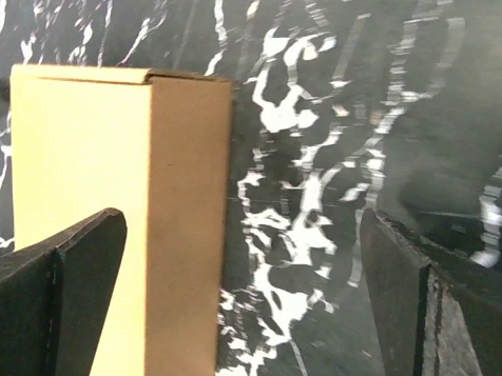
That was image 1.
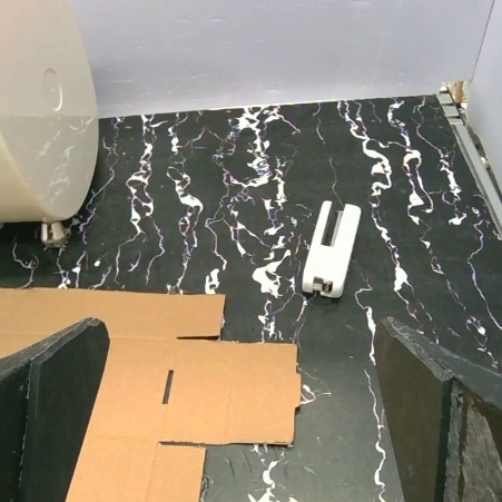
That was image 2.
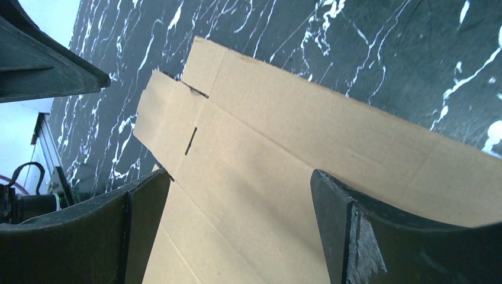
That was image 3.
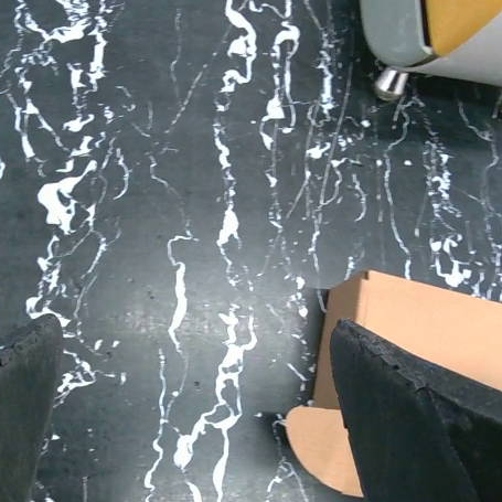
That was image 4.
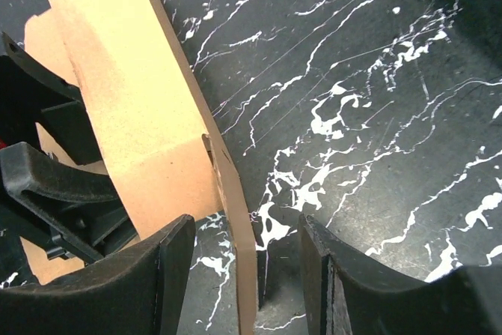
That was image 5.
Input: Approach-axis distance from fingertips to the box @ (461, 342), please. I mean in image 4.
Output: roughly 0.083 metres
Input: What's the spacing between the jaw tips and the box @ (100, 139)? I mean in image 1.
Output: roughly 0.070 metres
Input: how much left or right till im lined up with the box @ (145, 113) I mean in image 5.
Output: 0.047 metres left
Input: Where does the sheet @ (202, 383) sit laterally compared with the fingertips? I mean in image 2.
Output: 0.041 metres left
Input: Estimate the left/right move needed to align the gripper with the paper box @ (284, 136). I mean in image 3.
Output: 0.032 metres right
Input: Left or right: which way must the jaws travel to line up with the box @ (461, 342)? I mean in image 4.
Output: right
